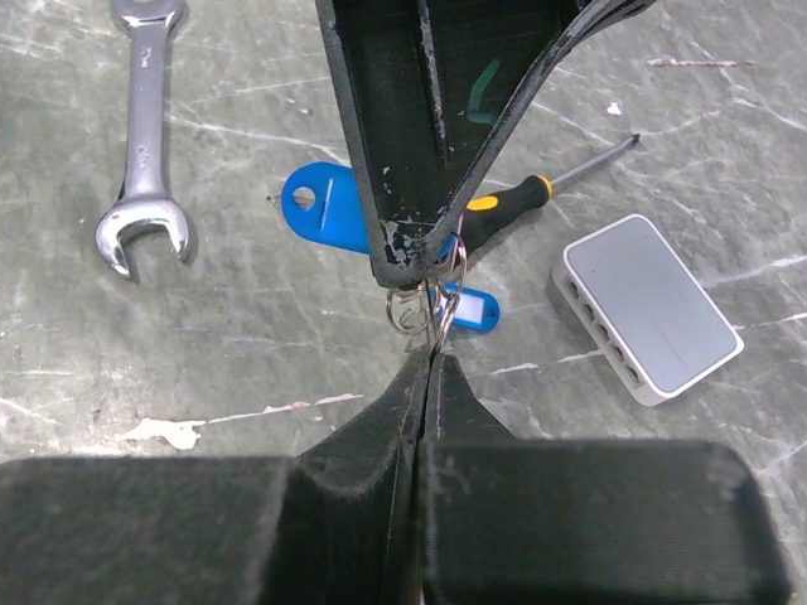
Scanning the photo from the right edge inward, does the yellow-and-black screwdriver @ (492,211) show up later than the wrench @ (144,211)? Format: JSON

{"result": "no"}

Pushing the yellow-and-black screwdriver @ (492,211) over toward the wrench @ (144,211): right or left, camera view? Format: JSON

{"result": "left"}

